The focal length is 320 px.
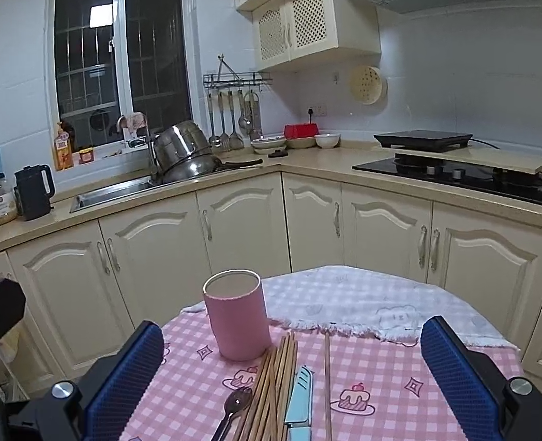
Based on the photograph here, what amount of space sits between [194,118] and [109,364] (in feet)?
6.494

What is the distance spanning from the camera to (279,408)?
0.331 m

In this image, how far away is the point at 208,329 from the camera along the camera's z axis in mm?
501

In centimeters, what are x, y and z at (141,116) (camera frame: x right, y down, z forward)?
(-66.0, -52.9, 147.2)

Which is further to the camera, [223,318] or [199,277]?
[199,277]

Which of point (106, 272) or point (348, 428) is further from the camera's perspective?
point (106, 272)

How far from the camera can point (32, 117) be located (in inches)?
50.38

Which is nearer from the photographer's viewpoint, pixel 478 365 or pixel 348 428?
pixel 478 365

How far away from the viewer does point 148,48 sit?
1622 mm

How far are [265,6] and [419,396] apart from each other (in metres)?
2.038

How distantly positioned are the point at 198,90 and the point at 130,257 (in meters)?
1.110

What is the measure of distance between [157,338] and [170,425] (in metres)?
0.305

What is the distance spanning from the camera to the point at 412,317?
450 mm

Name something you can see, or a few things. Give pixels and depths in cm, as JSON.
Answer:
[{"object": "pink cup", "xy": [235, 315], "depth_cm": 39.9}, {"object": "bench", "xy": [394, 429], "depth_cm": 27.4}]

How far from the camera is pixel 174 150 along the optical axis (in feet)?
4.869

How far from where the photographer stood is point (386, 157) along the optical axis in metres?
1.386

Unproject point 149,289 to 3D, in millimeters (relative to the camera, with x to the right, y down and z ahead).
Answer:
(-527, 292, 1289)

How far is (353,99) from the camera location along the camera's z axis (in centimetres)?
171.3
